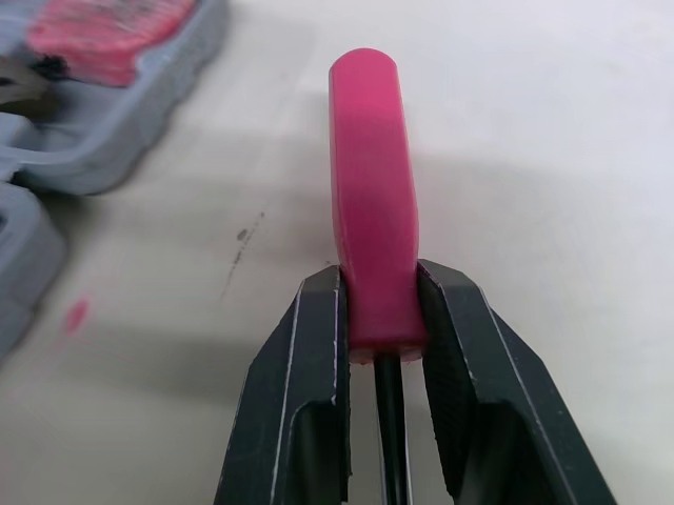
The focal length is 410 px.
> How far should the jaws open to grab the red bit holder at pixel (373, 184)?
1.9 cm
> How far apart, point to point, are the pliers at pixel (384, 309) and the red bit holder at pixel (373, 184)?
3.0 cm
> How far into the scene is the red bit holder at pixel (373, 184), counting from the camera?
9.5 cm
